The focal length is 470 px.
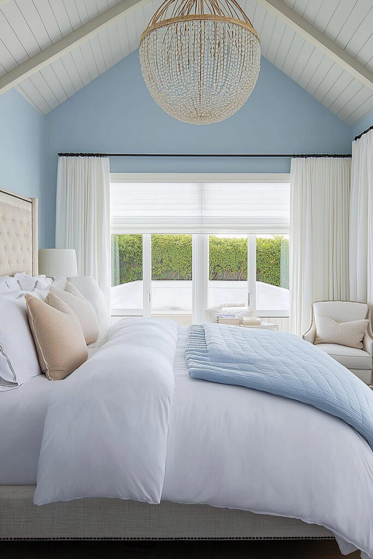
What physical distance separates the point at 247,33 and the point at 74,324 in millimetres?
1627

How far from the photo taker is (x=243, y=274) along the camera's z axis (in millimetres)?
5023

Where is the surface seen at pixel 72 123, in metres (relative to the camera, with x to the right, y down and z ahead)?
(-1.17, -1.61, 4.81)

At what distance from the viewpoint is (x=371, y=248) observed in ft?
13.6

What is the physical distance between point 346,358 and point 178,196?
232 centimetres

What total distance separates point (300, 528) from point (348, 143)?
4.11 m

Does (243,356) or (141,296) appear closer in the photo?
(243,356)

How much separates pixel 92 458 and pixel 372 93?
388cm

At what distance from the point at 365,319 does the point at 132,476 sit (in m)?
3.21

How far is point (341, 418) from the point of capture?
1741 millimetres

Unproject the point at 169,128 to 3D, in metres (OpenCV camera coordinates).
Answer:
(-0.17, -1.56, 4.82)

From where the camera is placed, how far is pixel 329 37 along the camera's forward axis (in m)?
3.76

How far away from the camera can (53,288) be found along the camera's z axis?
2662 mm

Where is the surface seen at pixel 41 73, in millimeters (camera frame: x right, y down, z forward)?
(-1256, -1782, 4039)

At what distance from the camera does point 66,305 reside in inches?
91.5

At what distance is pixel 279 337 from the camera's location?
108 inches

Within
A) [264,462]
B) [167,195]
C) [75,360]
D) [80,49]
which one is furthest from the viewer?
[167,195]

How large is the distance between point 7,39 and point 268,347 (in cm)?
275

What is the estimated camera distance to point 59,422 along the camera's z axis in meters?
1.64

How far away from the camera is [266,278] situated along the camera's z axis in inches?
198

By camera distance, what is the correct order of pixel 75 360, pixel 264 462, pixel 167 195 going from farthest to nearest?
1. pixel 167 195
2. pixel 75 360
3. pixel 264 462

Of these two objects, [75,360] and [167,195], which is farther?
[167,195]

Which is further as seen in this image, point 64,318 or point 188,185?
point 188,185
